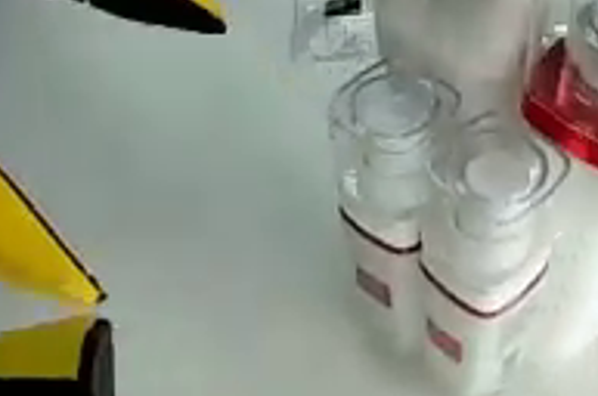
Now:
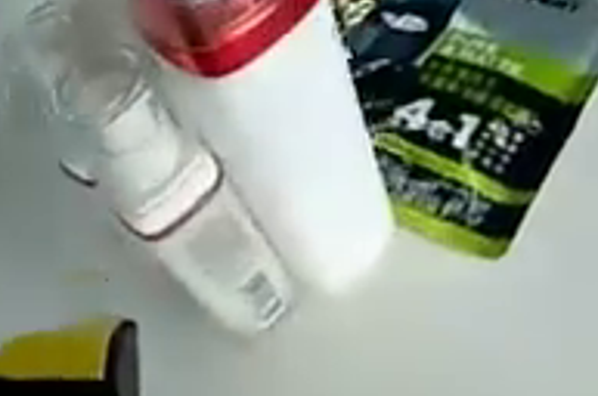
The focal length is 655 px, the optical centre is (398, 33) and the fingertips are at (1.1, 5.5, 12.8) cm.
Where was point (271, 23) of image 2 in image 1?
out of view
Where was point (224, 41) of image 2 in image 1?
out of view
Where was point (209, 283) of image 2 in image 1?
[493, 354]
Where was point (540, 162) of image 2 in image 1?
out of view
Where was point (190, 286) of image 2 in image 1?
[474, 355]
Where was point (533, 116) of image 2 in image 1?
out of view
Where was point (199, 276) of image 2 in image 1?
[491, 349]
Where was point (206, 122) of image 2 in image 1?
[586, 215]
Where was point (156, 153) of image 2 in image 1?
[528, 238]
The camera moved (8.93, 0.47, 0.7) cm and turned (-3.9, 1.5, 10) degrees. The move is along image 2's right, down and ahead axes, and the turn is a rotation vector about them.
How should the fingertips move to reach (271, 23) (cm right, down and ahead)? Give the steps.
Same point in image 1: out of view, so can't triangulate
Depth by eye ≈ 13.8 cm
Right of the camera = (x − centre x) × depth ÷ focal length = (271 − 398) × 13.8 ÷ 655 = -2.7 cm
Down from the camera = (y − centre y) × depth ÷ focal length = (23 − 33) × 13.8 ÷ 655 = -0.2 cm
From the fingertips = (right, down, depth) − fingertips = (-2.7, -0.2, 13.8) − (1.1, 5.5, 12.8) = (-3.8, -5.7, 1.0) cm
Would the fingertips close on that exact spot? no
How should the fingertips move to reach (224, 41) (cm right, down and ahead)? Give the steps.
Same point in image 1: out of view, so can't triangulate
Depth by eye ≈ 13.3 cm
Right of the camera = (x − centre x) × depth ÷ focal length = (224 − 398) × 13.3 ÷ 655 = -3.5 cm
Down from the camera = (y − centre y) × depth ÷ focal length = (41 − 33) × 13.3 ÷ 655 = 0.2 cm
From the fingertips = (right, down, depth) − fingertips = (-3.5, 0.2, 13.3) − (1.1, 5.5, 12.8) = (-4.6, -5.3, 0.5) cm
Would the fingertips close on that exact spot? no
